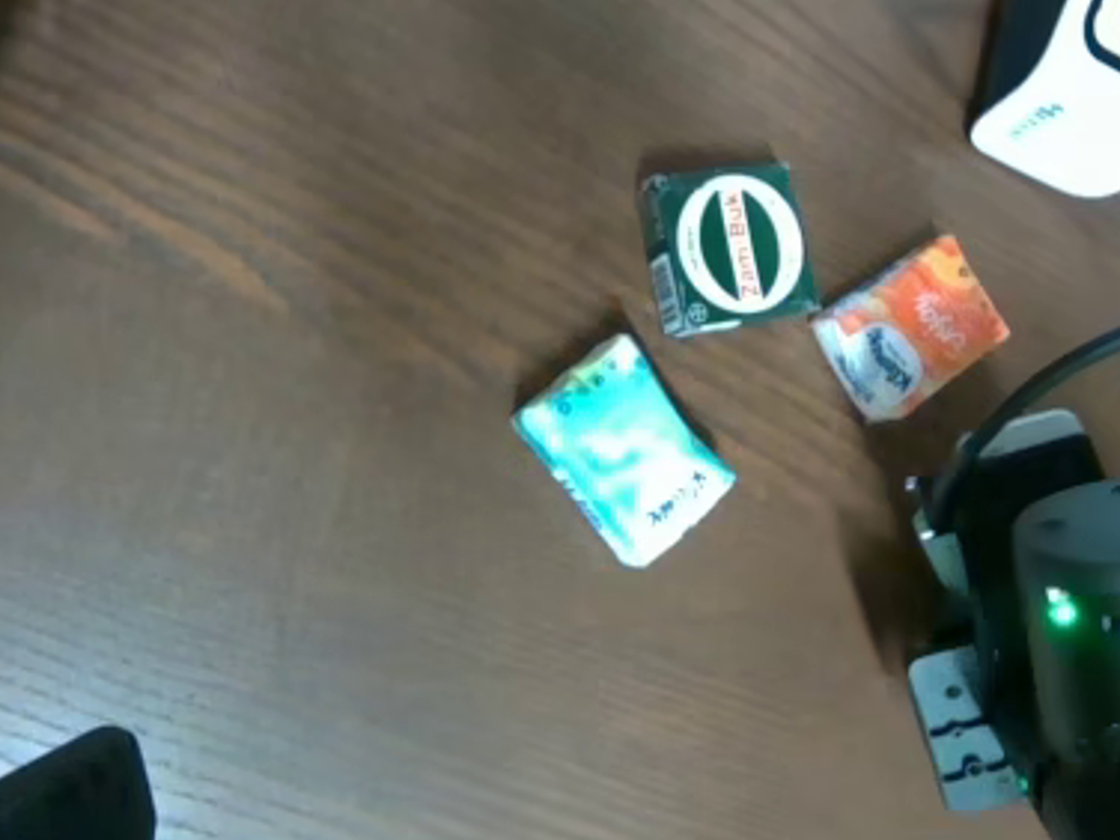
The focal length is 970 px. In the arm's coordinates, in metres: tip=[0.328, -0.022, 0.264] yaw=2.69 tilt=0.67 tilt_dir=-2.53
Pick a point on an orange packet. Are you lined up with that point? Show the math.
Orange packet: pixel (912, 326)
Where the gripper would land if lowered straight down: (329, 615)
Gap right in the picture ≈ 0.233 m
Gap up in the picture ≈ 0.122 m
Picture right, in the arm's axes = (cos(yaw), sin(yaw)) = (cos(2.69), sin(2.69)) = (-0.900, 0.436)
Picture up, in the arm's axes = (-sin(yaw), cos(yaw)) = (-0.436, -0.900)
Move = gap right × picture right + gap up × picture up = 0.233 × (-0.900, 0.436) + 0.122 × (-0.436, -0.900) = (-0.263, -0.008) m
Target = tip + move = (0.328, -0.022) + (-0.263, -0.008) = (0.065, -0.030) m
Length of the move = √((-0.263)² + (-0.008)²) = 0.263 m
Lined up (within 0.02 m)? 0.263 ≥ 0.02, so no
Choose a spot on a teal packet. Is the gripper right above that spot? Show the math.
Teal packet: pixel (609, 436)
Where the gripper would land if lowered straight down: (329, 615)
Gap right in the picture ≈ 0.094 m
Gap up in the picture ≈ 0.067 m
Picture right, in the arm's axes = (cos(yaw), sin(yaw)) = (cos(2.69), sin(2.69)) = (-0.900, 0.436)
Picture up, in the arm's axes = (-sin(yaw), cos(yaw)) = (-0.436, -0.900)
Move = gap right × picture right + gap up × picture up = 0.094 × (-0.900, 0.436) + 0.067 × (-0.436, -0.900) = (-0.114, -0.019) m
Target = tip + move = (0.328, -0.022) + (-0.114, -0.019) = (0.214, -0.041) m
Length of the move = √((-0.114)² + (-0.019)²) = 0.116 m
Lined up (within 0.02 m)? 0.116 ≥ 0.02, so no
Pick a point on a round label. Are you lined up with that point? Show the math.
Round label: pixel (740, 233)
Where the gripper would land if lowered straight down: (329, 615)
Gap right in the picture ≈ 0.152 m
Gap up in the picture ≈ 0.152 m
Picture right, in the arm's axes = (cos(yaw), sin(yaw)) = (cos(2.69), sin(2.69)) = (-0.900, 0.436)
Picture up, in the arm's axes = (-sin(yaw), cos(yaw)) = (-0.436, -0.900)
Move = gap right × picture right + gap up × picture up = 0.152 × (-0.900, 0.436) + 0.152 × (-0.436, -0.900) = (-0.203, -0.071) m
Target = tip + move = (0.328, -0.022) + (-0.203, -0.071) = (0.125, -0.093) m
Length of the move = √((-0.203)² + (-0.071)²) = 0.215 m
Lined up (within 0.02 m)? 0.215 ≥ 0.02, so no
